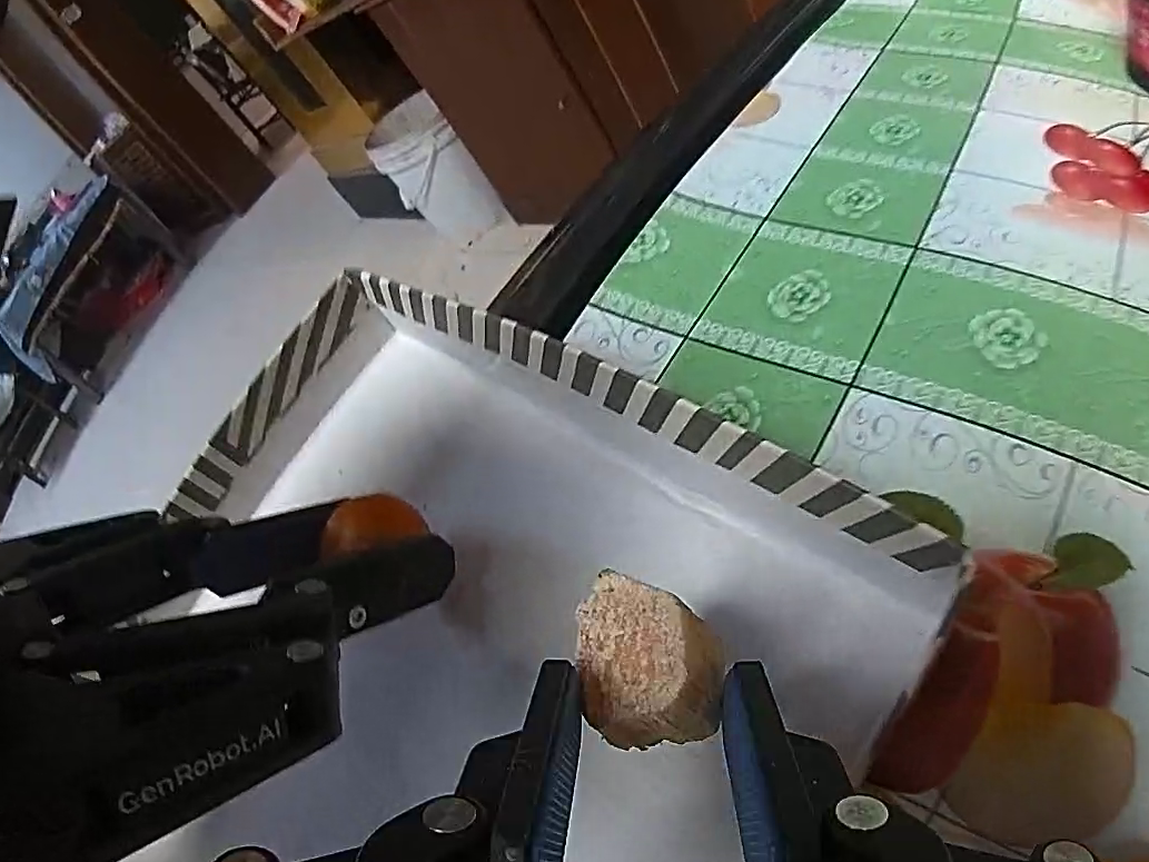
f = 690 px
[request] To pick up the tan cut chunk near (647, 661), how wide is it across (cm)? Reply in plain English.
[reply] 2.7 centimeters, roughly.
